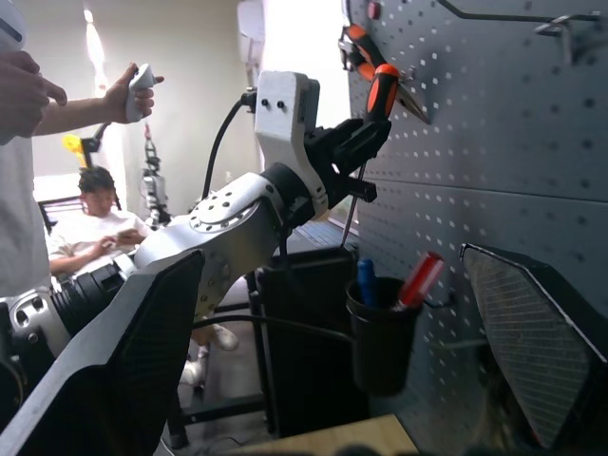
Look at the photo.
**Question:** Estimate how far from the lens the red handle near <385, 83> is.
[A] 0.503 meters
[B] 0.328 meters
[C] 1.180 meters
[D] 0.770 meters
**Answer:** B

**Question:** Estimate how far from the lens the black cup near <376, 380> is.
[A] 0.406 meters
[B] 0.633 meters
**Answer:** A

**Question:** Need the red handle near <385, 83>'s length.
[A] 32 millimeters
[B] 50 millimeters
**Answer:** B

